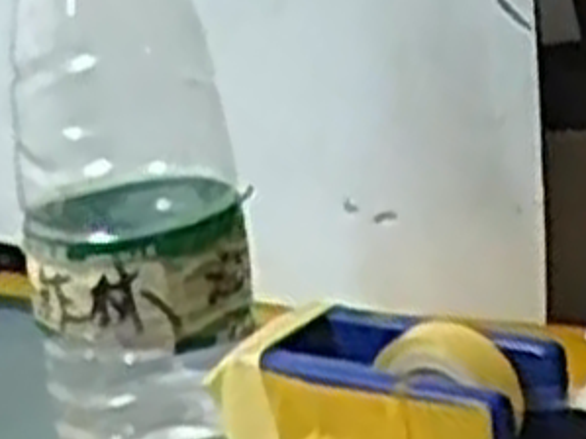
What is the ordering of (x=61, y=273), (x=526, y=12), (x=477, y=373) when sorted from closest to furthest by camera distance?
(x=477, y=373), (x=61, y=273), (x=526, y=12)

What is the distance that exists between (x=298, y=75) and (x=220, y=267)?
0.640 ft

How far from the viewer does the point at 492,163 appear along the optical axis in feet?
2.035

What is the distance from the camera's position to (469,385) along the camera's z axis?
0.424 meters

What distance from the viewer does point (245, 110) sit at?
0.677 meters

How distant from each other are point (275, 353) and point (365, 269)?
238mm

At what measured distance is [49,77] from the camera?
468mm

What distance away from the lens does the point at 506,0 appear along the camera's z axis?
59.3 cm

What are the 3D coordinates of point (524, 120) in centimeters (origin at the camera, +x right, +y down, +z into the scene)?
(9.0, -3.9, 60.4)

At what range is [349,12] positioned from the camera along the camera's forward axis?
0.633 metres

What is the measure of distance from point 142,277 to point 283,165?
0.722 feet

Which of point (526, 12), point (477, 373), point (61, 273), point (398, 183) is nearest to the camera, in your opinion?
point (477, 373)

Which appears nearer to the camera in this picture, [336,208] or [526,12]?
[526,12]

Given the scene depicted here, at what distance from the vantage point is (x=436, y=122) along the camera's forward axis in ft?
2.063

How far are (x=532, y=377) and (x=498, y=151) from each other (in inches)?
7.67

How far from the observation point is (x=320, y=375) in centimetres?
44.0

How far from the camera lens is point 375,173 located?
65.7 centimetres

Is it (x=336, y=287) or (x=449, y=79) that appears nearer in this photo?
(x=449, y=79)

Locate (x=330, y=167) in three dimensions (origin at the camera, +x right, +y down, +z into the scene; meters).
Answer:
(0.016, -0.022, 0.669)

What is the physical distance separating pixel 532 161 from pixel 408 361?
0.198 m

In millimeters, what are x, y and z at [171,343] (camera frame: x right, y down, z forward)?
(-36, 37, 475)

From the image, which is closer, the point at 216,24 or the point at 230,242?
the point at 230,242

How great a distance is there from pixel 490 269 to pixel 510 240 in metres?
0.020
